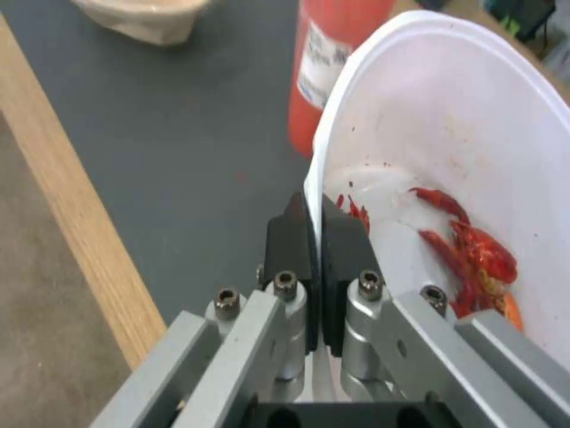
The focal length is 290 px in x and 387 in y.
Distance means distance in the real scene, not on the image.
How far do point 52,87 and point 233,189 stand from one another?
8.63 inches

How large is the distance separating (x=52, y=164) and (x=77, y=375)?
0.853 metres

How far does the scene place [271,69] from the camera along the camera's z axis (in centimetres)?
37.9

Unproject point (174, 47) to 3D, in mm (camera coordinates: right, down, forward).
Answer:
(-142, -156, 366)

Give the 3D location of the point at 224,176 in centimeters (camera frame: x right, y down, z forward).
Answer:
(-6.7, -2.8, 31.3)

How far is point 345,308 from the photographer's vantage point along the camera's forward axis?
0.309 ft

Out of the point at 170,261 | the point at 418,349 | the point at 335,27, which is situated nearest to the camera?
the point at 418,349

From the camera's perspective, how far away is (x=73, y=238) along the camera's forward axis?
267mm

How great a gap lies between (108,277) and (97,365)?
850 mm

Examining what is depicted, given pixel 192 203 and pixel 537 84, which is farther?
pixel 192 203

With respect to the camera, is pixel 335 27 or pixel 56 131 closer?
pixel 335 27

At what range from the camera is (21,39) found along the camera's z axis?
1.090ft

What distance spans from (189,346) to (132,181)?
0.863ft

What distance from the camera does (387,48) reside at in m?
0.152

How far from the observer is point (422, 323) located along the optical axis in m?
0.070

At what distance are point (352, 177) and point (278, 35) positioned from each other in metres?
0.274

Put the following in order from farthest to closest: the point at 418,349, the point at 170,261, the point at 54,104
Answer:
the point at 54,104, the point at 170,261, the point at 418,349

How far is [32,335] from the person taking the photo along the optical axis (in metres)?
0.912

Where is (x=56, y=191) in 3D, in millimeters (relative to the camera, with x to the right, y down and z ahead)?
(-223, -15, 278)

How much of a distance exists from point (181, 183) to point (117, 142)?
7.8cm

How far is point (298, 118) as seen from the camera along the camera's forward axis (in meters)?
0.301

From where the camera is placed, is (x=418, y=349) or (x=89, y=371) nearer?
(x=418, y=349)

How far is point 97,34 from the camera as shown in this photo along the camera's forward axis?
0.353 meters
